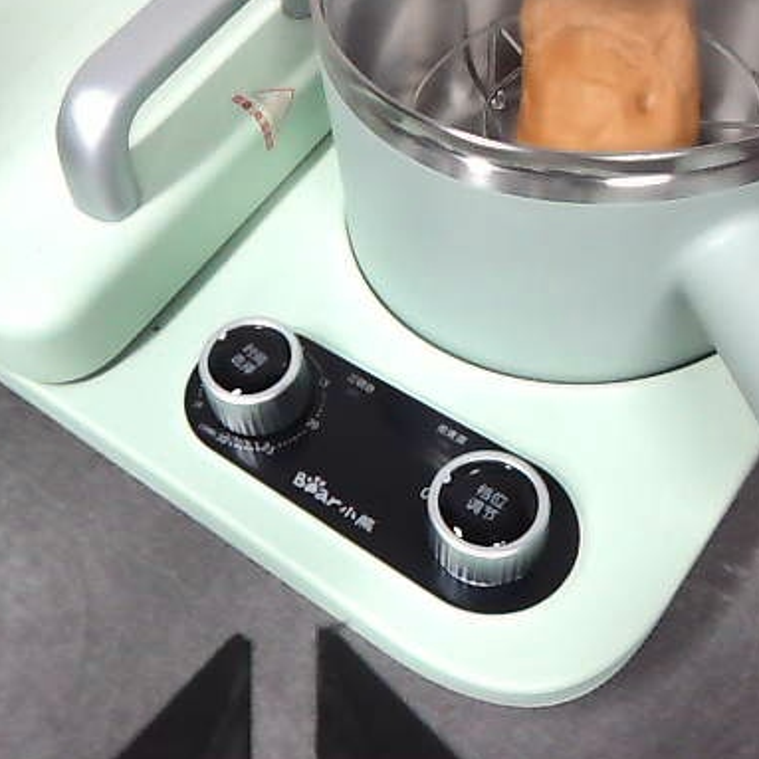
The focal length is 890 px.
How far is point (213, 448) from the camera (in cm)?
28.8
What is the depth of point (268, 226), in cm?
33.1
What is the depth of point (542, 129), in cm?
24.8
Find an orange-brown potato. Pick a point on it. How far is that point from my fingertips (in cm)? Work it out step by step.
Where the fingertips would meet: at (286, 663), depth ≈ 12.3 cm
Orange-brown potato: at (605, 68), depth ≈ 23.9 cm
Ahead = object depth - fingertip depth = 23.9 - 12.3 = 11.6 cm
Right of the fingertips ≈ 8.6 cm
Down from the fingertips ≈ -13.1 cm
Distance = √(ahead² + right² + down²) = √(11.6² + 8.6² + (-13.1)²) = 19.5 cm
